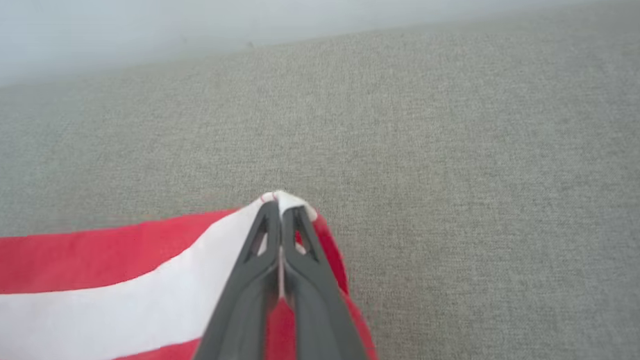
Looking through the camera, pixel (569,125) is about 21.5cm away.
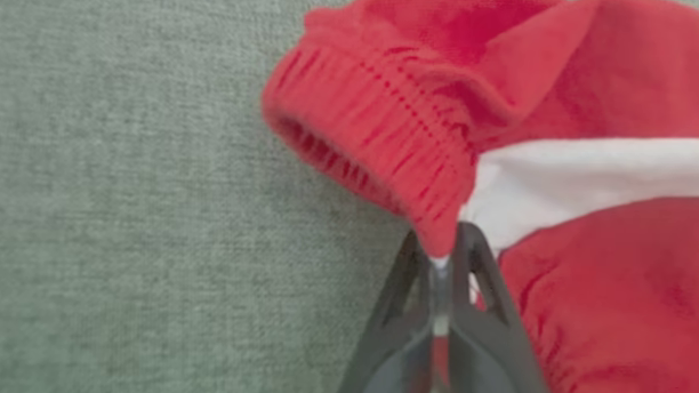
Looking through the camera, pixel (17,387) is about 9.4cm away.
